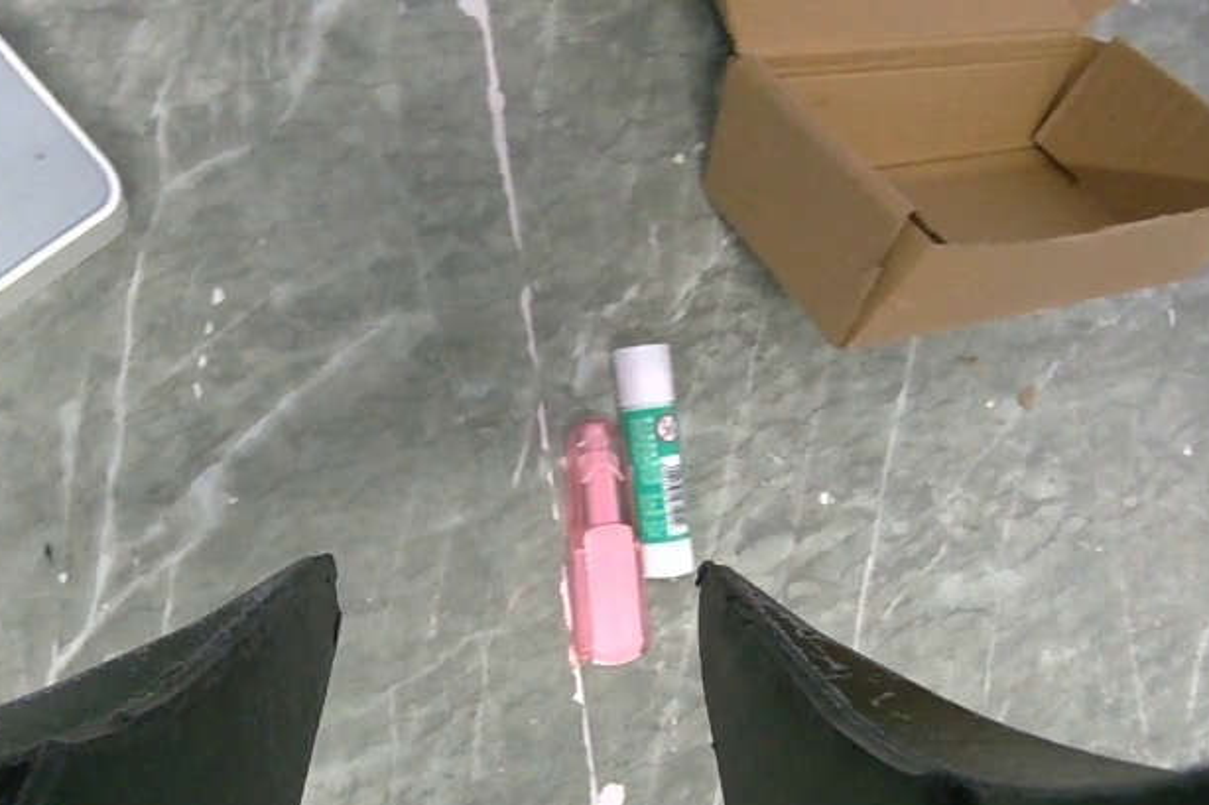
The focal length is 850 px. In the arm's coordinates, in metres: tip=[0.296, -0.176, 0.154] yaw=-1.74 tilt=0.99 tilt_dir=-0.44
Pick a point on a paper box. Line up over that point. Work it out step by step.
Paper box: pixel (973, 172)
Where the gripper would land: (371, 548)
Gap right in the picture: about 0.250 m
Gap up in the picture: about 0.162 m
Picture right, in the arm's axes = (cos(yaw), sin(yaw)) = (cos(-1.74), sin(-1.74)) = (-0.168, -0.986)
Picture up, in the arm's axes = (-sin(yaw), cos(yaw)) = (0.986, -0.168)
Move = gap right * picture right + gap up * picture up = 0.250 * (-0.168, -0.986) + 0.162 * (0.986, -0.168) = (0.118, -0.274) m
Target = tip + move = (0.296, -0.176) + (0.118, -0.274) = (0.414, -0.450) m
Length of the move = sqrt(0.118^2 + (-0.274)^2) = 0.298 m
Lined up to begin with (within 0.02 m)? 0.298 >= 0.02, so no
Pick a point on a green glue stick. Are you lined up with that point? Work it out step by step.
Green glue stick: pixel (642, 363)
Where the gripper would land: (371, 548)
Gap right in the picture: about 0.088 m
Gap up in the picture: about 0.066 m
Picture right, in the arm's axes = (cos(yaw), sin(yaw)) = (cos(-1.74), sin(-1.74)) = (-0.168, -0.986)
Picture up, in the arm's axes = (-sin(yaw), cos(yaw)) = (0.986, -0.168)
Move = gap right * picture right + gap up * picture up = 0.088 * (-0.168, -0.986) + 0.066 * (0.986, -0.168) = (0.050, -0.098) m
Target = tip + move = (0.296, -0.176) + (0.050, -0.098) = (0.346, -0.274) m
Length of the move = sqrt(0.050^2 + (-0.098)^2) = 0.110 m
Lined up (within 0.02 m)? 0.110 >= 0.02, so no
